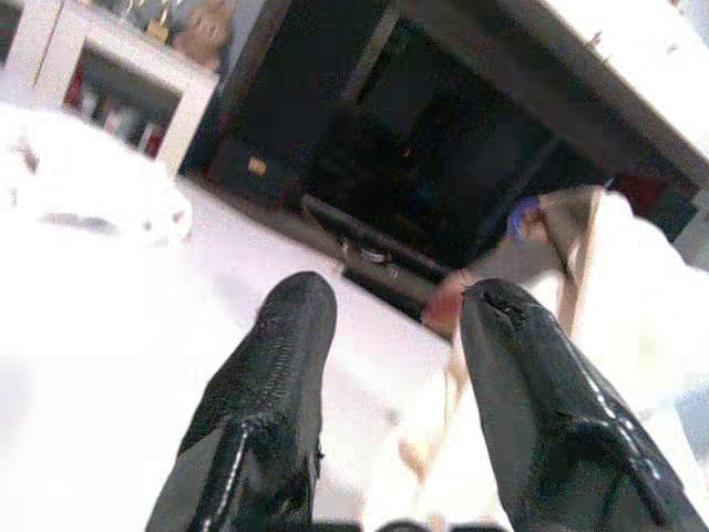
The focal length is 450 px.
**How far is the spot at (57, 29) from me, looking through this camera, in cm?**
97.8cm

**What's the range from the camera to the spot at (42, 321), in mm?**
283mm

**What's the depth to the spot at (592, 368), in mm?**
67mm

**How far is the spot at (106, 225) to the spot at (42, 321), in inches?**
7.8in

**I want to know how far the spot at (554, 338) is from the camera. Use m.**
0.072m

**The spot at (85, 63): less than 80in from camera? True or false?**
true

